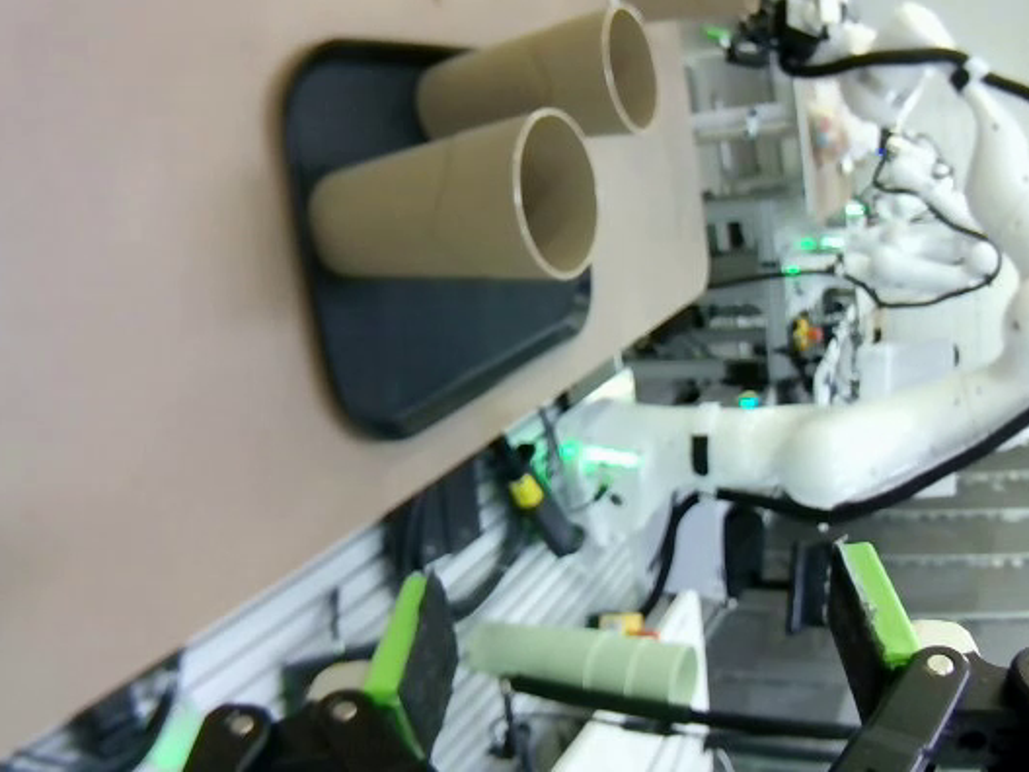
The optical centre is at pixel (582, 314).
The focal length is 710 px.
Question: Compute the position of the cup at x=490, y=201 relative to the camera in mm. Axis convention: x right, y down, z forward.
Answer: (-43, -53, 324)

